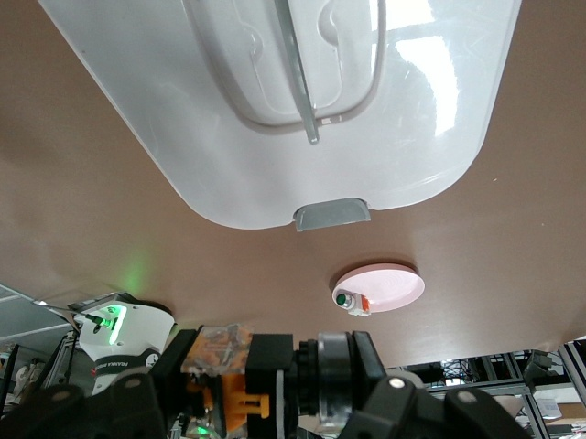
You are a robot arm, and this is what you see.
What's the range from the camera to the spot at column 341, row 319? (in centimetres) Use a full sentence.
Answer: In this image, the depth of the spot at column 341, row 319 is roughly 85.1 cm.
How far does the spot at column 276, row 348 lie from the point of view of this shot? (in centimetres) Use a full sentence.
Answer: Measured from the camera, the spot at column 276, row 348 is 13.3 cm away.
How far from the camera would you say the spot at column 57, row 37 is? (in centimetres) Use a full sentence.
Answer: The distance between the lens and the spot at column 57, row 37 is 32.8 cm.
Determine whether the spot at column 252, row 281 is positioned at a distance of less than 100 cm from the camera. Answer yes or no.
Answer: yes
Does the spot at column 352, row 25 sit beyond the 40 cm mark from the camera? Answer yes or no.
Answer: no
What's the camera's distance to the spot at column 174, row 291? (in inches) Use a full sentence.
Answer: The spot at column 174, row 291 lies at roughly 28.1 in from the camera.
